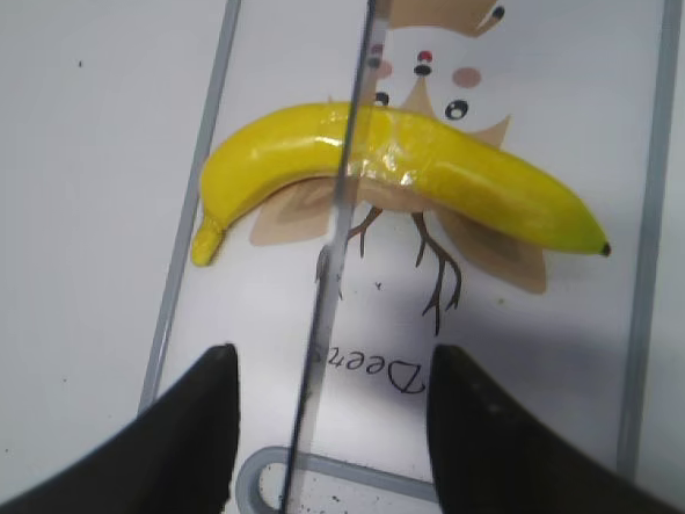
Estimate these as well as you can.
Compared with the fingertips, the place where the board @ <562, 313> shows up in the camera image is higher.
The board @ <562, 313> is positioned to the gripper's right.
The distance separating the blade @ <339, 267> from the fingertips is 13.6 cm.
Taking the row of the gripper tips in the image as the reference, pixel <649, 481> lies below it.
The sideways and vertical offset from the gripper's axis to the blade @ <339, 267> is 0.4 cm right and 3.0 cm down.
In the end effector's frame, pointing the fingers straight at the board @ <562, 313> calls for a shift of 9.7 cm right and 4.1 cm down.
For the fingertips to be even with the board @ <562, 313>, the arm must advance 11.1 cm.
